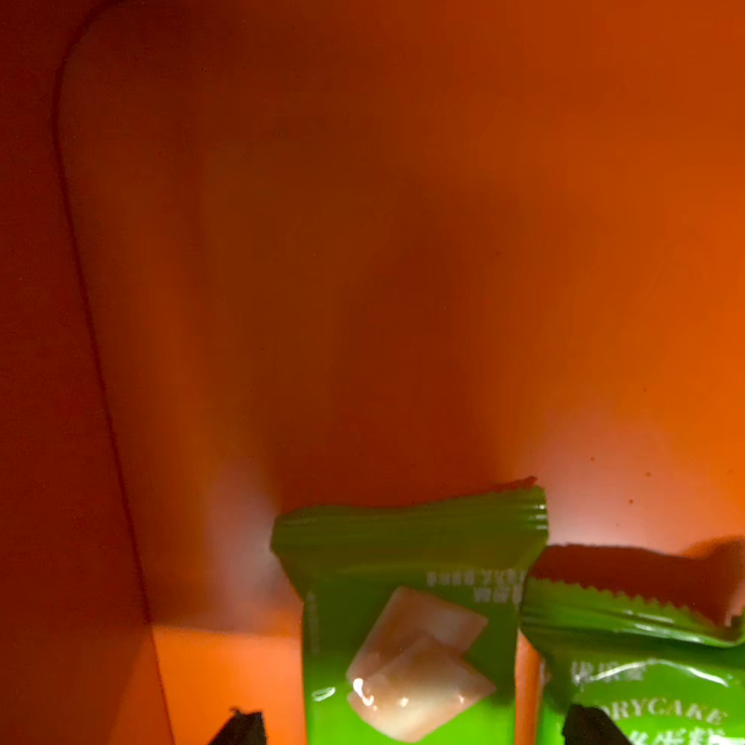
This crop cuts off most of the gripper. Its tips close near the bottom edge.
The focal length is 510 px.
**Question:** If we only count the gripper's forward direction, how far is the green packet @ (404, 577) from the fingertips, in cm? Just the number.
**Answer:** 1.5

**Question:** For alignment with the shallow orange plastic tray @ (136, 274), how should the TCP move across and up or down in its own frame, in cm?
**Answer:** left by 5.2 / up by 7.2

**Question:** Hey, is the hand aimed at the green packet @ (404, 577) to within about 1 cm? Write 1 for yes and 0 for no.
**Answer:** 0

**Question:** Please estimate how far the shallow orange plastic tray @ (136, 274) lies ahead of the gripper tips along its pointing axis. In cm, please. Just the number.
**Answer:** 3.5

